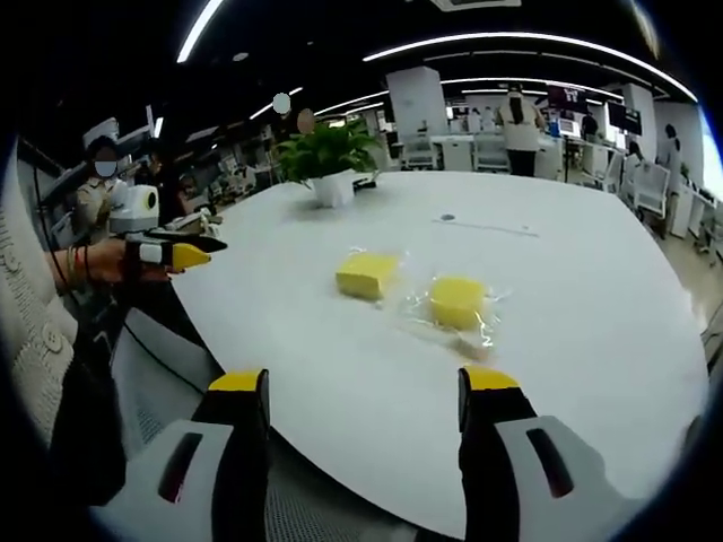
1. Along the camera's depth axis, how much farther is the spot at pixel (487, 110) than the spot at pixel (402, 462), in mm? A rough figure will do.
4054 mm.
2. Based on this photo, what's the distance between the spot at pixel (353, 246) and the spot at pixel (306, 337), in mm? A rough figure will do.
285 mm.
3. For the spot at pixel (238, 174) and the spot at pixel (306, 337), whose distance to the camera is larger?
The spot at pixel (238, 174).
4. Tell me whether the spot at pixel (334, 303) is closer to the camera than the spot at pixel (443, 242). (Y/N)
Y.
5. How far off is the spot at pixel (353, 246) from whoever took this picture, in mm? A rough figure will do.
581 mm.
